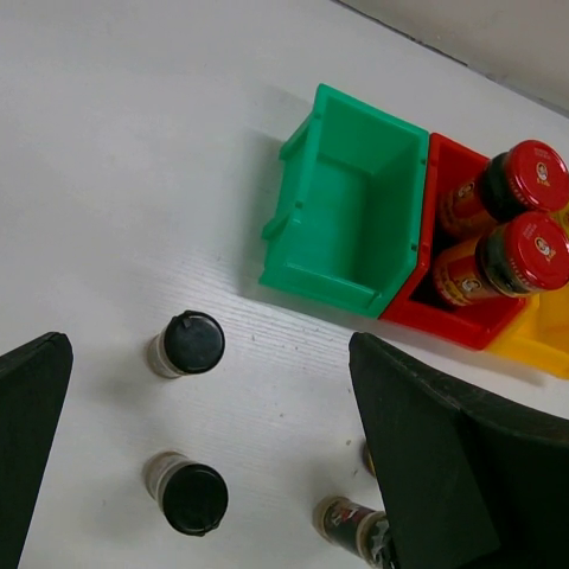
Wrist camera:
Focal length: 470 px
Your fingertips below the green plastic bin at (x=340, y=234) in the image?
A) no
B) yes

B

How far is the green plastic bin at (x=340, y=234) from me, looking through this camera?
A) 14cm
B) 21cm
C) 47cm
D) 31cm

C

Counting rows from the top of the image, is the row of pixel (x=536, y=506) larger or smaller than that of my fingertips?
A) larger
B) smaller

A

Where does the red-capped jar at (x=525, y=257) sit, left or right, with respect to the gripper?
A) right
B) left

A

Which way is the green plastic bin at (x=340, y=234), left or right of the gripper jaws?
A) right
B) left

A

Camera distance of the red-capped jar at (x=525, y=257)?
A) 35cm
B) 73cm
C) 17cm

A

